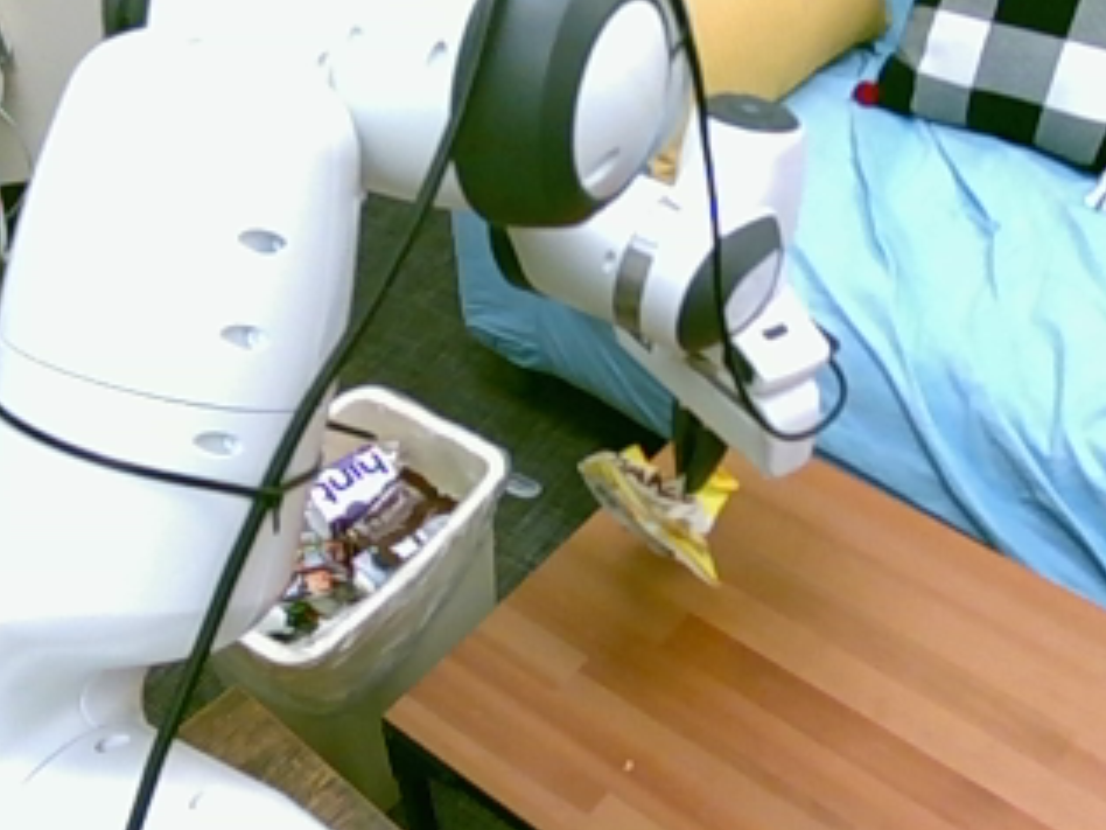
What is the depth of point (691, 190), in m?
0.853
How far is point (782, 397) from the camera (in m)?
0.954
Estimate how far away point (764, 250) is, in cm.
85.0
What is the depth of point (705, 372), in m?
1.020
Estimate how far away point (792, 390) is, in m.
0.959
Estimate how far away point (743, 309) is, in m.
0.859
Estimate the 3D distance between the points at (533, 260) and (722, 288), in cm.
12.7
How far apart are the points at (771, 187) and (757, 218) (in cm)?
2.8
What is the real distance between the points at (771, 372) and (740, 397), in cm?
6.1
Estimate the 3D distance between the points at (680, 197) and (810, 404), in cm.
19.4
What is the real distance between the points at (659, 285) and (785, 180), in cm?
12.0
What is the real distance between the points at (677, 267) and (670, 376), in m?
0.231
